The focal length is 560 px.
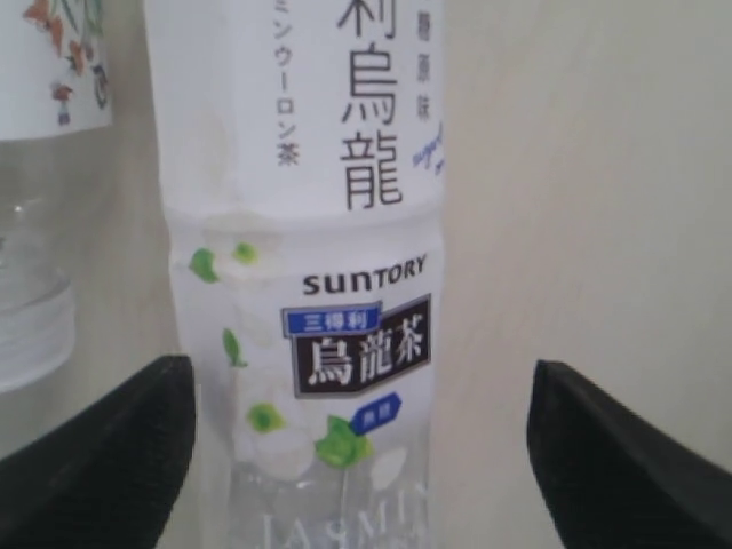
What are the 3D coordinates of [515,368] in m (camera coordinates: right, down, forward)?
(0.050, 0.040, 0.187)

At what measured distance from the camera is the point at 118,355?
0.571 feet

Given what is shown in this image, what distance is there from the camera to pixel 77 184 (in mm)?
160

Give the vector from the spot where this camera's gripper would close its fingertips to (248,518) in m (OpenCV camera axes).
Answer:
(-0.027, 0.027, 0.004)

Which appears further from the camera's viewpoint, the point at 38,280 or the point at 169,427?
the point at 38,280

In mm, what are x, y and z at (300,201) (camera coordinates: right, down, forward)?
(-12, -9, 103)

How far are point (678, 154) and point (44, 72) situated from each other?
168 mm

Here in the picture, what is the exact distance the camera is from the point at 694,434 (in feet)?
0.659

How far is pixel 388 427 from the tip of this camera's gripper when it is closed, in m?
0.007

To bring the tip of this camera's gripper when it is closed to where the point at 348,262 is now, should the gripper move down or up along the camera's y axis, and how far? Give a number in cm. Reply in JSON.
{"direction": "up", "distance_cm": 2.9}

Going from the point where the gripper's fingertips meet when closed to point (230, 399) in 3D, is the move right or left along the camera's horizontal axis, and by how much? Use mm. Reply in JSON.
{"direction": "left", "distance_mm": 29}

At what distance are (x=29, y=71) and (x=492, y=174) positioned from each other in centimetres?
11.9

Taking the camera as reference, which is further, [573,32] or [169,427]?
[573,32]

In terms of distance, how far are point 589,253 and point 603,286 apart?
1.3 centimetres

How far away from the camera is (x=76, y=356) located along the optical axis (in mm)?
173

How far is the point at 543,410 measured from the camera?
11.2 centimetres

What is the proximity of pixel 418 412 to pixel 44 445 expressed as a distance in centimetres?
7.3

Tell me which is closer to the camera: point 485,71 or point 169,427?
point 169,427

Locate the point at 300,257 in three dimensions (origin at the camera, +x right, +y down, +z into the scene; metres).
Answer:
(-0.012, 0.002, 0.105)

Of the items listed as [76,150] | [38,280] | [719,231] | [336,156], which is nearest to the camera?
[336,156]

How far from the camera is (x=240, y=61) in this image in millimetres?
99

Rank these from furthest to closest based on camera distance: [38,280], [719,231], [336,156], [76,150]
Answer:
1. [719,231]
2. [76,150]
3. [38,280]
4. [336,156]

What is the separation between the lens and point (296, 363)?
11.1 cm

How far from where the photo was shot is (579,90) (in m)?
0.164

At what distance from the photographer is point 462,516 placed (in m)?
0.202

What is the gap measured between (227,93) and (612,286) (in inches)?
5.43

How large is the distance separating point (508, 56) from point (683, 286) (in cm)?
9.5
